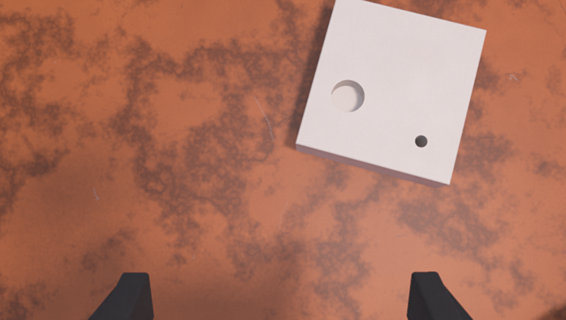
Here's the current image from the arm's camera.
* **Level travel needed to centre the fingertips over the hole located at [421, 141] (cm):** 8.5 cm
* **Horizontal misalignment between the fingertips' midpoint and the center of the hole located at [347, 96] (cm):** 8.5 cm
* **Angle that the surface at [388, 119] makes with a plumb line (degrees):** 90°
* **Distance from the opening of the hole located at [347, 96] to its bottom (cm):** 1.1 cm
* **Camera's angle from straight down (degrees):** 8°
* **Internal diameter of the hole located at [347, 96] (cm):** 1.6 cm
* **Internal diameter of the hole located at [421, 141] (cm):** 0.6 cm
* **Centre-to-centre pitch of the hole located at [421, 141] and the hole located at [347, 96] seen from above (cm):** 4.1 cm
